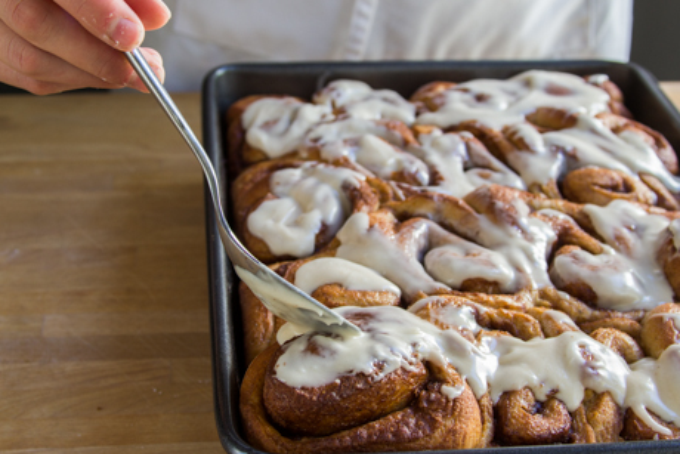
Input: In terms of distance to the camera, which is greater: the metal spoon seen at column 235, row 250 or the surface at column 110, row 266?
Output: the surface at column 110, row 266
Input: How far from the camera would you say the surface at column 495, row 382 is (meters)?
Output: 0.488 meters
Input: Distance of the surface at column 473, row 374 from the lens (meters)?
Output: 0.484 meters
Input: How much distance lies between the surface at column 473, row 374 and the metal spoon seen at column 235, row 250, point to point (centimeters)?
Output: 12.5 centimeters
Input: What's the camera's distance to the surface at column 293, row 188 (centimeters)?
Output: 60.5 centimeters
